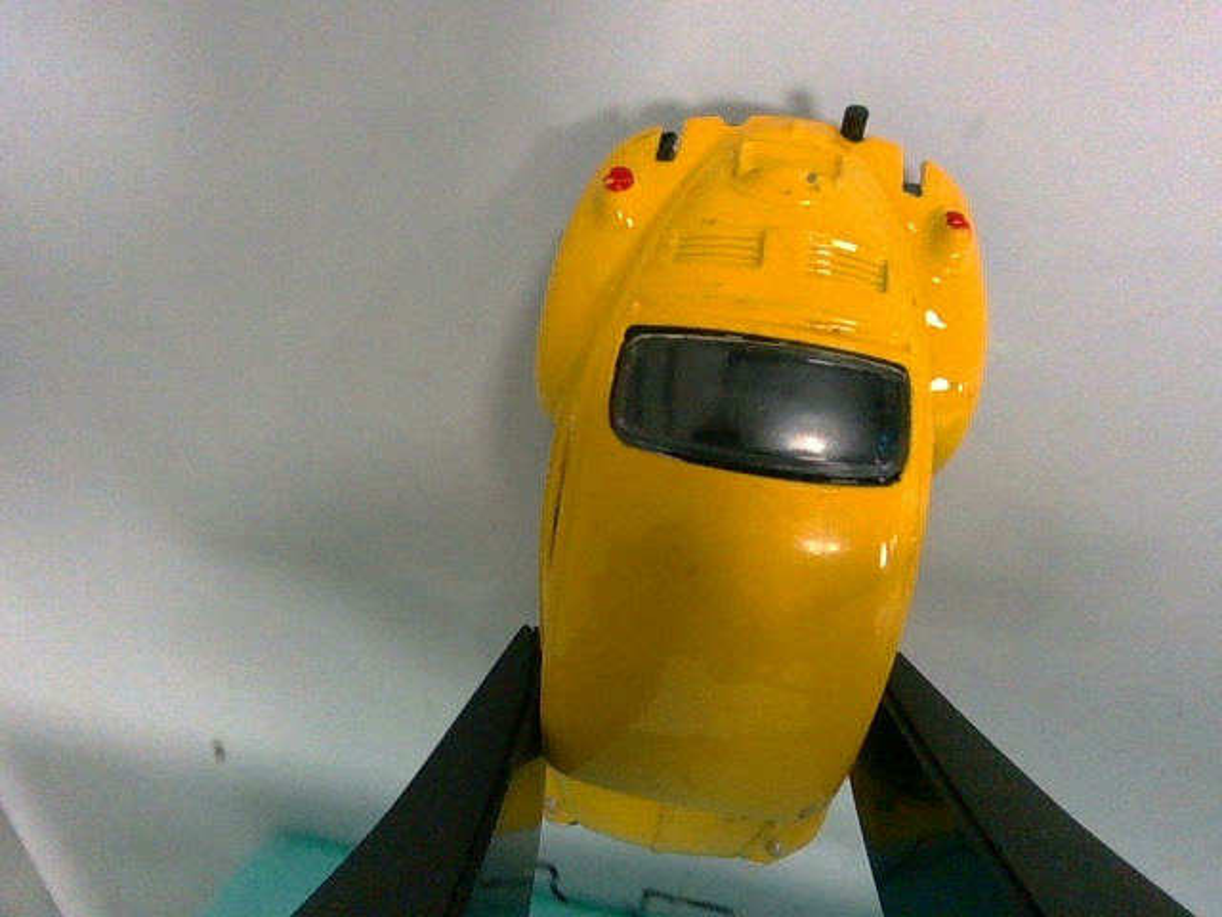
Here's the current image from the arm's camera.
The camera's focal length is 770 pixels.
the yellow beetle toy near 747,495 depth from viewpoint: 6.7 centimeters
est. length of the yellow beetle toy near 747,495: 8.3 centimeters
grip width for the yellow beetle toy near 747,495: 3.6 centimeters
